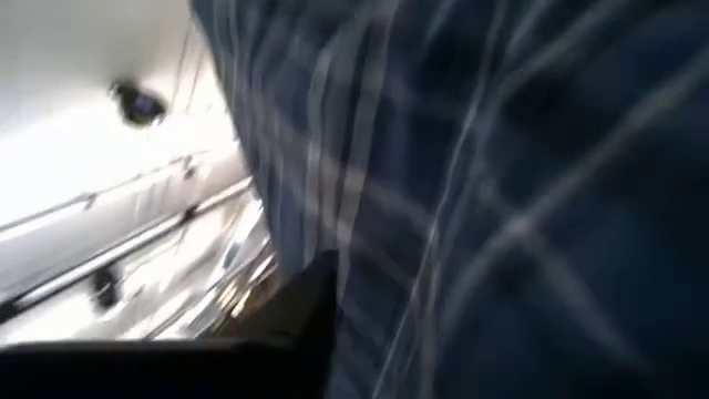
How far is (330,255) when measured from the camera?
96mm

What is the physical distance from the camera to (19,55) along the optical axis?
1.858m

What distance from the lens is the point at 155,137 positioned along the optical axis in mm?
3011

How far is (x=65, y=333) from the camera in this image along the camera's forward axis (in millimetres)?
4034

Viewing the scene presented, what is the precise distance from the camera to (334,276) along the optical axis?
0.281 ft

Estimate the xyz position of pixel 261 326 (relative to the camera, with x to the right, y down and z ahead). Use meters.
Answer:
(-0.016, 0.021, 0.061)

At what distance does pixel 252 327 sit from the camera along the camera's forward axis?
0.060 metres

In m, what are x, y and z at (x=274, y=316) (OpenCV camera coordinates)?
(-0.015, 0.020, 0.064)

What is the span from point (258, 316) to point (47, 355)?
0.032m

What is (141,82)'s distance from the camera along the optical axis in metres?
2.525

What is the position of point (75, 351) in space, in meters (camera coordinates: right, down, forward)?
(-0.028, 0.015, 0.035)

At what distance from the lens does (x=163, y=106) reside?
2.602 metres

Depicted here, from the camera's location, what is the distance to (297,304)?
69 millimetres
